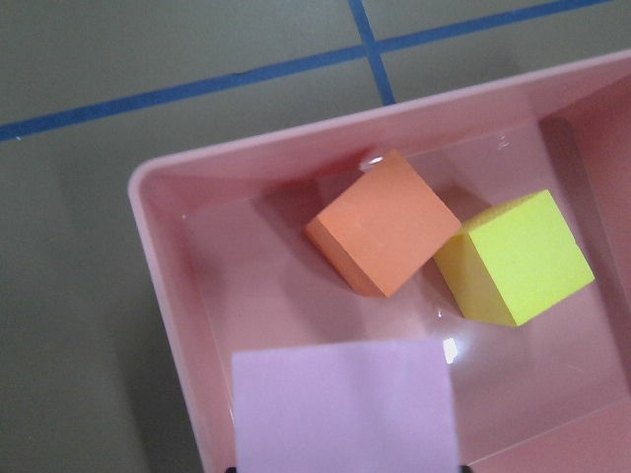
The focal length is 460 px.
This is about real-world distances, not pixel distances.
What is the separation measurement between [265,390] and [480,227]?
0.565 feet

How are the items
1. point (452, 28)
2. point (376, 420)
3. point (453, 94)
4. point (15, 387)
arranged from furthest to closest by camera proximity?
point (452, 28) > point (15, 387) > point (453, 94) > point (376, 420)

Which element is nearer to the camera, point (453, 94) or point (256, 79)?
point (453, 94)

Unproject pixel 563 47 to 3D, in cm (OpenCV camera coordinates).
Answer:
(19.7, -15.2, 36.2)

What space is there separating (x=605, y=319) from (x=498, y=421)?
114 mm

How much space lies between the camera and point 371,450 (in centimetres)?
14.4

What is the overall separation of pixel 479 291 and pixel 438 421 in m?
0.157

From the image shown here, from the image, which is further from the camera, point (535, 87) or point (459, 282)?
point (459, 282)

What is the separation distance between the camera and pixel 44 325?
279mm

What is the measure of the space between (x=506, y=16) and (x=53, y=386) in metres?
0.413

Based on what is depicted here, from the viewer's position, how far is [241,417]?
0.148m

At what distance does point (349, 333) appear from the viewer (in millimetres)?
308

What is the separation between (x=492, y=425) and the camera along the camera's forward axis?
1.053 ft

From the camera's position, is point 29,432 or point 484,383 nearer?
point 29,432

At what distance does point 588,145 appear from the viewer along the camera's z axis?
34.6 cm

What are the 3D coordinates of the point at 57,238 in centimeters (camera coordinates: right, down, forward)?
(-16.0, 0.0, 28.4)

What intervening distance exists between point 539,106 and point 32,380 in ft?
1.201

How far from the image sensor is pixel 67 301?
0.926ft

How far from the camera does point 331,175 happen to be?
0.314 metres

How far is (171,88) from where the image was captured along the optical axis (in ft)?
0.999

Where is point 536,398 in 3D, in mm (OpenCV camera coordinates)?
(159, 115, 328)

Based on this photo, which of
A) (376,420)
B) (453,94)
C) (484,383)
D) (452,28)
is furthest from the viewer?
(452,28)

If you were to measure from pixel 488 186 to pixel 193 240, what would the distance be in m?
0.213
